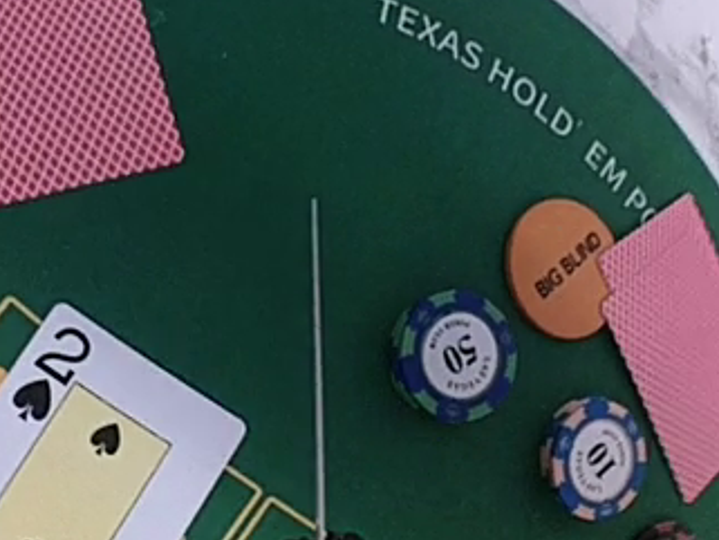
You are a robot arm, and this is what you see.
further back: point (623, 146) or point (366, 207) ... point (623, 146)
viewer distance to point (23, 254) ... 19.7cm
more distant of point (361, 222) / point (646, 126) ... point (646, 126)
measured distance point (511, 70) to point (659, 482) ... 16.1cm
